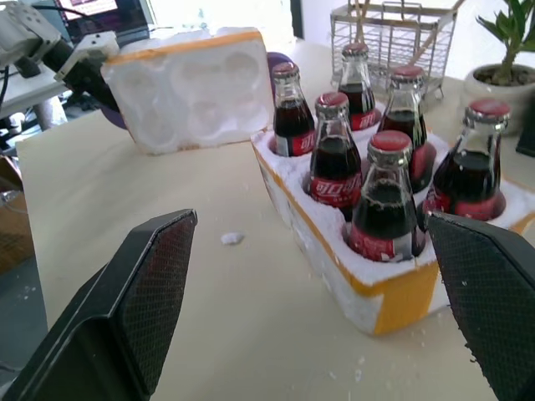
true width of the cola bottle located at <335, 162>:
4.3 centimeters
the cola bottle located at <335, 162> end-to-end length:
10.3 centimeters
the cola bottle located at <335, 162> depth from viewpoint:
29.1 centimeters
